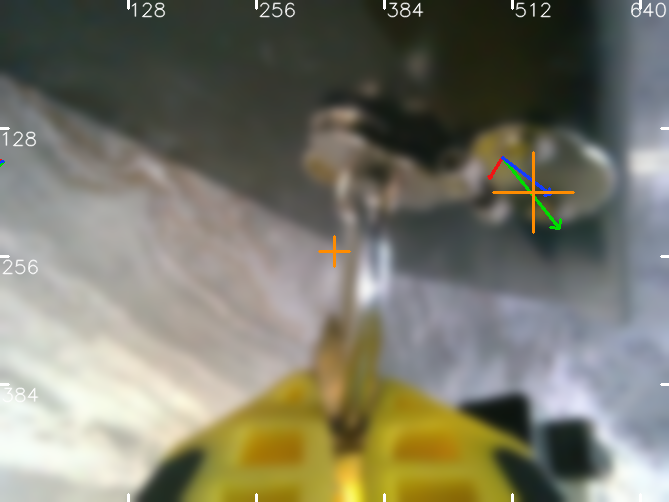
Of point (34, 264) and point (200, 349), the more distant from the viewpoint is point (200, 349).
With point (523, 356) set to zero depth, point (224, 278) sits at -11.2 inches.
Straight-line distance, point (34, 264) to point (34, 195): 0.5 inches.
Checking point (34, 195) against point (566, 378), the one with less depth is point (34, 195).
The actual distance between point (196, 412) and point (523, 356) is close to 14.2 inches.
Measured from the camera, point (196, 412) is 4.2 inches away.
